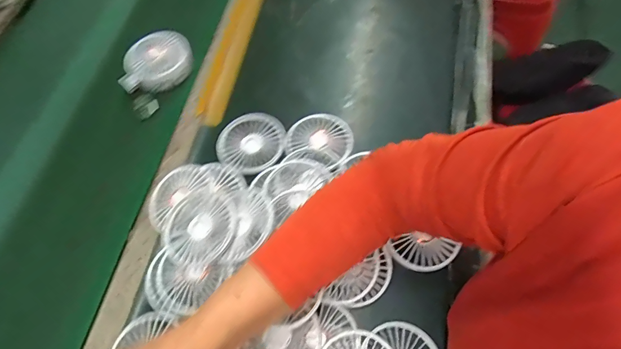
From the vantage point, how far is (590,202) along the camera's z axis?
197 mm

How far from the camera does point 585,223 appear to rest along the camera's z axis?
19.9 cm

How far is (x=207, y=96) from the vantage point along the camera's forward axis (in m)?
0.564

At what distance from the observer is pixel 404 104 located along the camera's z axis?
0.578 m

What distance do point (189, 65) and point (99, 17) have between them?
10.67 inches

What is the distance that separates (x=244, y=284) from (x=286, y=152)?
25.7 centimetres

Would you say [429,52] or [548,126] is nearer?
[548,126]

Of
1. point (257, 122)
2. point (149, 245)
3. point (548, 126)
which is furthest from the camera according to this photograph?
point (257, 122)

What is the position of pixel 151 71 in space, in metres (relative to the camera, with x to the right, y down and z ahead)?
(-0.240, -0.155, 0.575)

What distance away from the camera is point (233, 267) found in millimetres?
422

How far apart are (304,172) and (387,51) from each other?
275 mm

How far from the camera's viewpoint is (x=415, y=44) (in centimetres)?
62.0

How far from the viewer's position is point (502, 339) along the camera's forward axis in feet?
0.833

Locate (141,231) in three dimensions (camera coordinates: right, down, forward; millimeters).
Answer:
(-211, 71, 476)

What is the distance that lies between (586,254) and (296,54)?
0.486m

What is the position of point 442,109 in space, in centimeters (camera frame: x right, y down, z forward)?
(19.4, -9.6, 55.9)

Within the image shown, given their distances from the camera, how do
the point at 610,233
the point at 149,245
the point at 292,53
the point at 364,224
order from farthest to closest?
the point at 292,53
the point at 149,245
the point at 364,224
the point at 610,233

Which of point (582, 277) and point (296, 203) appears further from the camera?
point (296, 203)

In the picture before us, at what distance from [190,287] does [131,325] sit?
7.6cm

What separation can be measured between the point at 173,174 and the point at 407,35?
430 millimetres

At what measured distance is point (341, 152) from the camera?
50.6 centimetres

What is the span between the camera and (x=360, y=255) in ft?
1.085

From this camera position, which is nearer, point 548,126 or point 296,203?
point 548,126
